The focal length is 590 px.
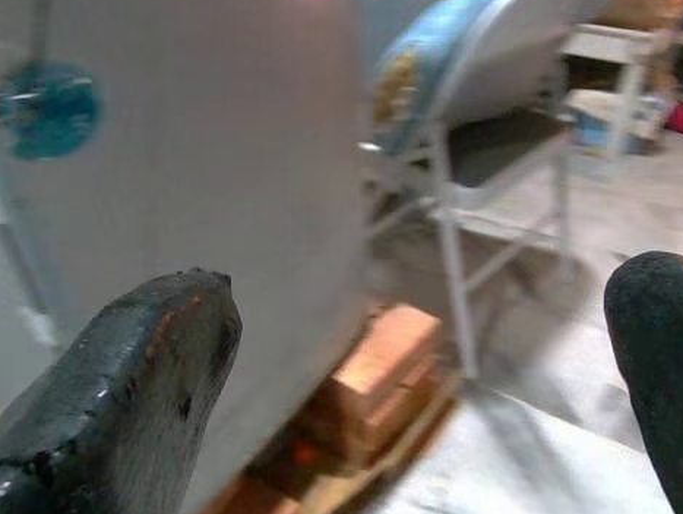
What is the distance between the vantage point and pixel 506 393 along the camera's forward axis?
1092 millimetres

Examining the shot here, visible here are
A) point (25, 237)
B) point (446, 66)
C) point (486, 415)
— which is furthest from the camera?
point (486, 415)

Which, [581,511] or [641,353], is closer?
[641,353]

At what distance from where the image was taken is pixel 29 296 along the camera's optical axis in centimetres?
48.1

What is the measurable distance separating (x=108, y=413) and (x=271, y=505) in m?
0.886

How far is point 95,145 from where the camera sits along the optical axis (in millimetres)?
466

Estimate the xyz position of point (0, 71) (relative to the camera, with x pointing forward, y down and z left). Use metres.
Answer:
(0.395, -0.122, 0.222)

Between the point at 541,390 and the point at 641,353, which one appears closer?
the point at 641,353

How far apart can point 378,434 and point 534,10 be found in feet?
2.251

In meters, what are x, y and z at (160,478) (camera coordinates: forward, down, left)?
(0.075, 0.028, 0.023)

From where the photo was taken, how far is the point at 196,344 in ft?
0.279

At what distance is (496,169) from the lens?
3.250ft

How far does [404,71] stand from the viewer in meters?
0.849

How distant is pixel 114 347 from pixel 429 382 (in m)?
0.992

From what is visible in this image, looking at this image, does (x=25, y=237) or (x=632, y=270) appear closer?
(x=632, y=270)

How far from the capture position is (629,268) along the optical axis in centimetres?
9.4

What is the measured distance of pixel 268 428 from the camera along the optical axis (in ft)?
2.600

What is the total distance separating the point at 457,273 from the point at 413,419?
26.2 centimetres

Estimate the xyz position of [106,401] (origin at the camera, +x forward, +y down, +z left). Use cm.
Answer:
(6.2, 1.5, 2.4)

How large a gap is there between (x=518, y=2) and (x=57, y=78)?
62.2cm

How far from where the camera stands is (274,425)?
2.634 feet

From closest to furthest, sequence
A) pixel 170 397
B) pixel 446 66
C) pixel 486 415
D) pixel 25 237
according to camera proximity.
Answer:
pixel 170 397 < pixel 25 237 < pixel 446 66 < pixel 486 415
